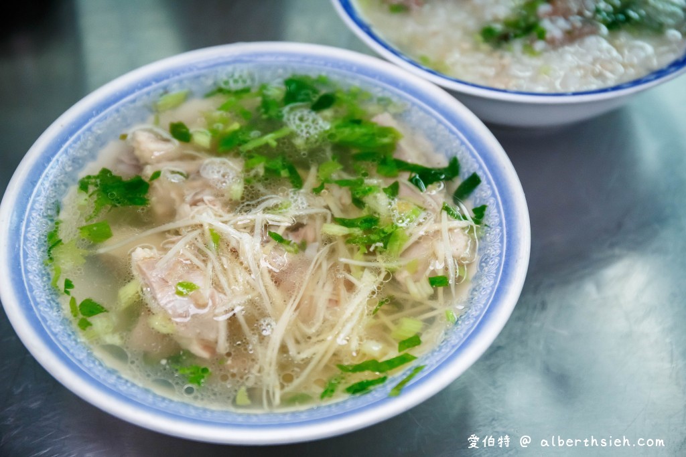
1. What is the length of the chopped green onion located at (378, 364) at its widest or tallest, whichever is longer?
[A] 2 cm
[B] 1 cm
[A]
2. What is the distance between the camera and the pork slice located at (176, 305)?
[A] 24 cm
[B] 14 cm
[A]
